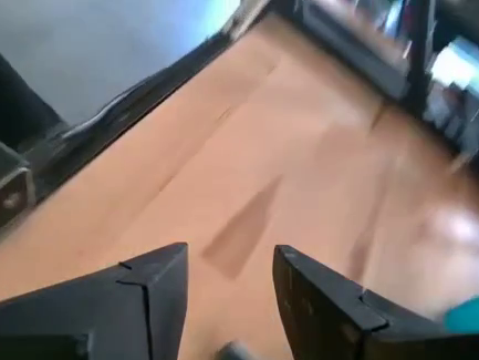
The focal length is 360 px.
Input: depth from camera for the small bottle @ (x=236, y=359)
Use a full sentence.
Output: The small bottle @ (x=236, y=359) has a depth from the camera of 21.0 centimetres.
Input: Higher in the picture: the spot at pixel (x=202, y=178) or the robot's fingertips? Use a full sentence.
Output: In the picture, the spot at pixel (x=202, y=178) appears higher than the robot's fingertips.
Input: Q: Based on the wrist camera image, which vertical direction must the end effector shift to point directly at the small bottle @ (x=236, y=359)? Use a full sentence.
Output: In the wrist camera frame, the gripper points at the small bottle @ (x=236, y=359) by going down.
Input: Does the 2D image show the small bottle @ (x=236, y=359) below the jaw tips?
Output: Yes.
